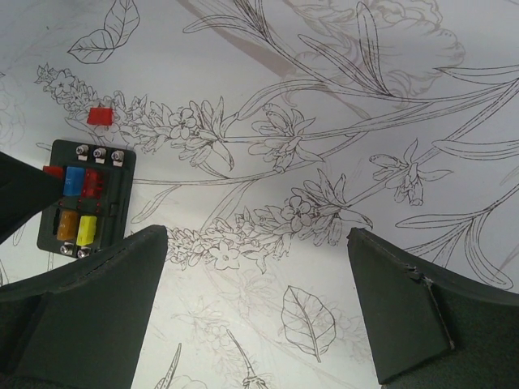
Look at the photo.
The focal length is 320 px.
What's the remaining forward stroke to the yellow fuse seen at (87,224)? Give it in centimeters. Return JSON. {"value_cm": 3.6}
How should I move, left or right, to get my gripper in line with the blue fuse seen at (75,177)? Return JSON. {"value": "left"}
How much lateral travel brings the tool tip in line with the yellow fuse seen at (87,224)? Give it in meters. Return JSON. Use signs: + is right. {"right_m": -0.108}
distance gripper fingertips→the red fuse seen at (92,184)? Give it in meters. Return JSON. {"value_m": 0.127}
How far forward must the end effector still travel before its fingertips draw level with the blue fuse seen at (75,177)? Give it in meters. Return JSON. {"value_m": 0.061}
